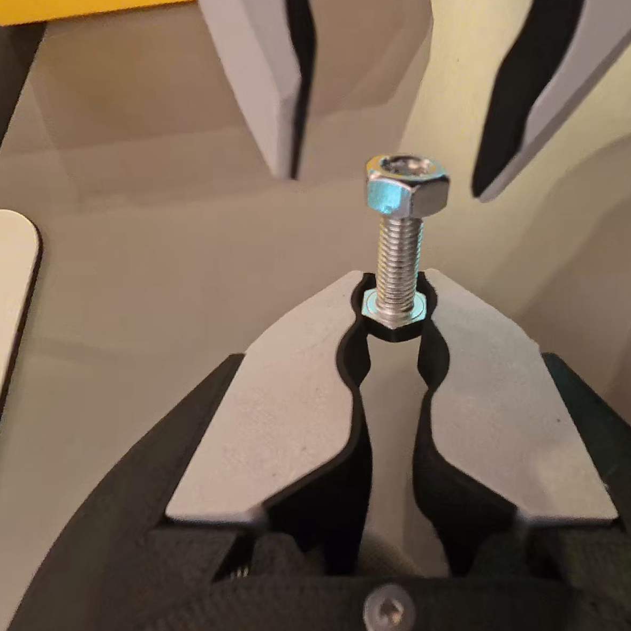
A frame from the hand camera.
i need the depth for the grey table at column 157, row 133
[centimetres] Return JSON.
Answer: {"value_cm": 26.0}
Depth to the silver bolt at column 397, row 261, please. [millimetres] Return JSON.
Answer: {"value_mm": 96}
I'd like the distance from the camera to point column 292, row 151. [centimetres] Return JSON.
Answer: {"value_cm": 8.0}
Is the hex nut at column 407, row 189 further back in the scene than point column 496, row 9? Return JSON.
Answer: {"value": false}
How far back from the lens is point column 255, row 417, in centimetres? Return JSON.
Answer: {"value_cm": 8.2}
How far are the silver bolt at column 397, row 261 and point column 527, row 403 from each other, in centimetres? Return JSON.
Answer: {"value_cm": 4.1}
